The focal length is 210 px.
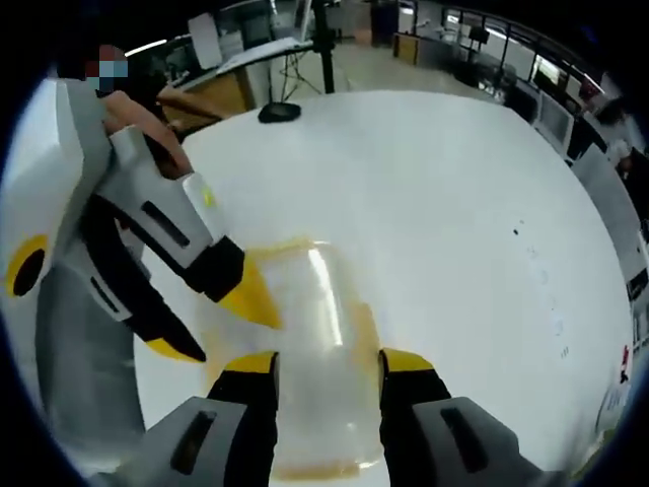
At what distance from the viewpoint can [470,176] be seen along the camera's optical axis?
289 millimetres

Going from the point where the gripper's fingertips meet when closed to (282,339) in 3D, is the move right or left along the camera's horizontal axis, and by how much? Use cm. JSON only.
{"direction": "left", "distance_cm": 5.6}

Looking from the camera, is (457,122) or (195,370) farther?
(457,122)

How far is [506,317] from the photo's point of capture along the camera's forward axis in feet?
0.594

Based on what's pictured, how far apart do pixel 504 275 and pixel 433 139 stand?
28.1cm

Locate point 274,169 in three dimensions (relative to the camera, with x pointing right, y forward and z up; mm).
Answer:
(-84, 316, 126)

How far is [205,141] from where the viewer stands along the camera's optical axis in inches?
15.97

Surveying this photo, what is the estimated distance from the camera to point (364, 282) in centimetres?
22.0

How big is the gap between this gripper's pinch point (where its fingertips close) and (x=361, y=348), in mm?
75

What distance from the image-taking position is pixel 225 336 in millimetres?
201

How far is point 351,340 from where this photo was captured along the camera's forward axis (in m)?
0.193

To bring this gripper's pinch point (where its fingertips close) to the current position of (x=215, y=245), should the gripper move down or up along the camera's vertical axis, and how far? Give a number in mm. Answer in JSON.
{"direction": "up", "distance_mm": 57}

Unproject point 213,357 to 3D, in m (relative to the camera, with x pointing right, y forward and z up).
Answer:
(-0.125, 0.190, -0.118)

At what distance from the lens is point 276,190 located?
29.2 cm

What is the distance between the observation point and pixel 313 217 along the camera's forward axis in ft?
0.864

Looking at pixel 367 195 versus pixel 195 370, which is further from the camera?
pixel 367 195

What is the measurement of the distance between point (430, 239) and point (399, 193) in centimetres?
7.9

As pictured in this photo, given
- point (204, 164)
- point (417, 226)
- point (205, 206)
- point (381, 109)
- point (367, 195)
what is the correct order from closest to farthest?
point (205, 206) < point (417, 226) < point (367, 195) < point (204, 164) < point (381, 109)

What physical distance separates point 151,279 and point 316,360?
26.7cm

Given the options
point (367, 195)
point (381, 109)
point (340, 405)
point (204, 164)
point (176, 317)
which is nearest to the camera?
point (176, 317)

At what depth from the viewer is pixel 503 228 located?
237 millimetres

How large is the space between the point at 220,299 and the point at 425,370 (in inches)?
3.90

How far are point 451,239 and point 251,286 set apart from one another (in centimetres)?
23.6

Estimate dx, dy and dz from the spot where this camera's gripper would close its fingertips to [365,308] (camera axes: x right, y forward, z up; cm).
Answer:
(2.6, 7.9, -0.4)

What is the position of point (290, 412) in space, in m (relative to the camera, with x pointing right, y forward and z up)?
(-0.036, 0.162, -0.157)

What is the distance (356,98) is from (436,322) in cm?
51.8

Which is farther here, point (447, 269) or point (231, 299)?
point (447, 269)
